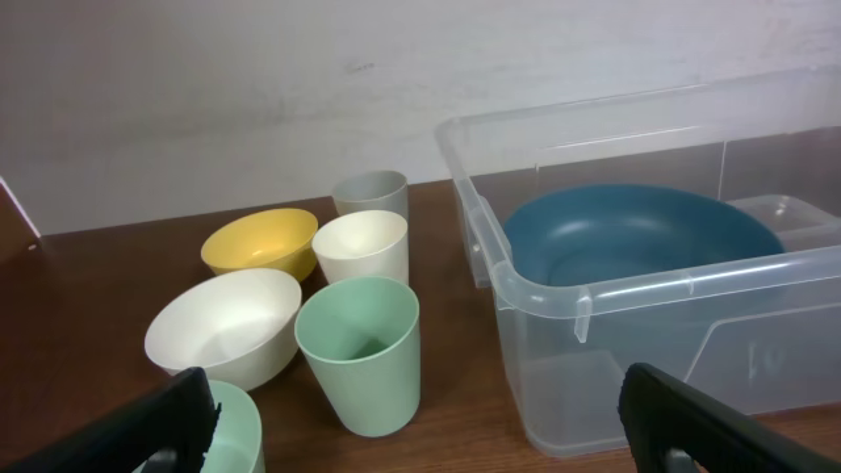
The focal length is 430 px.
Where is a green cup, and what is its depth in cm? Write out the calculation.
Position in the image: (358, 334)
Edges: (355, 279), (359, 434)
Size in pixels = √((359 - 355)² + (434 - 279)²) = 155 px
Real size ≈ 9.7 cm
Distance = focal length · real size / size in pixels = 430 · 9.7 / 155 = 26.9 cm
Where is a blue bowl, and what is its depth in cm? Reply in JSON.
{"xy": [594, 234], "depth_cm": 41.2}
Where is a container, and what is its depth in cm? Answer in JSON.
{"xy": [731, 322], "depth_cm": 18.9}
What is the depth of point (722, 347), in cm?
20.0
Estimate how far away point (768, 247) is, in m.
0.294
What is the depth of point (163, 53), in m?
0.516
